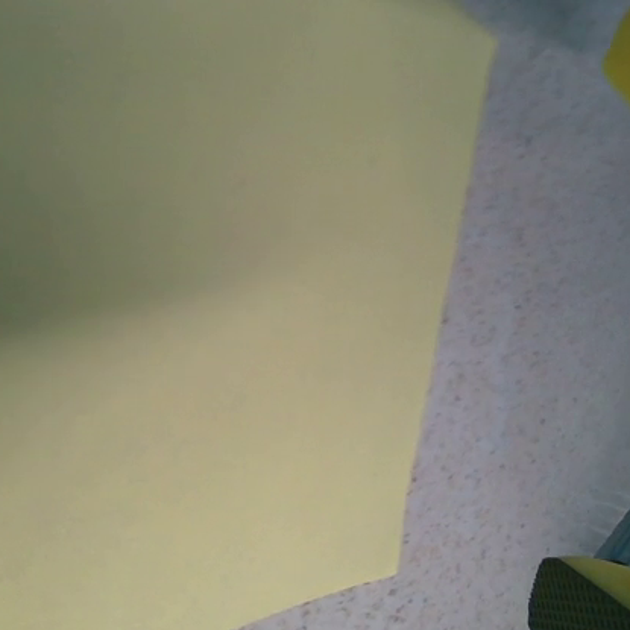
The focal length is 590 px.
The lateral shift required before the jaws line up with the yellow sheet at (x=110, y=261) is twenty-eight millimetres to the left.
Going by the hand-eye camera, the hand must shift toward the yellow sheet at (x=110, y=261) up.
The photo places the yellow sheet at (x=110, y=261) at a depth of one hundred fifteen millimetres.
